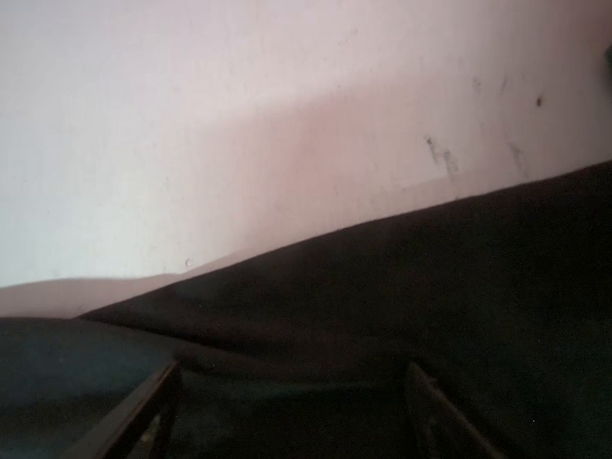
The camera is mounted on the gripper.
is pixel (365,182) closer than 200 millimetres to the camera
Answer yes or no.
Yes
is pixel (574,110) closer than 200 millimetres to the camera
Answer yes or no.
Yes
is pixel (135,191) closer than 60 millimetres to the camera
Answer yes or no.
No
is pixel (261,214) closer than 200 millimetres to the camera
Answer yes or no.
Yes
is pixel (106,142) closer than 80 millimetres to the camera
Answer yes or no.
No
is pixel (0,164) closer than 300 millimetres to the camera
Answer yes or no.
Yes
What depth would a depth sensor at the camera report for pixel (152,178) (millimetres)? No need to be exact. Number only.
123
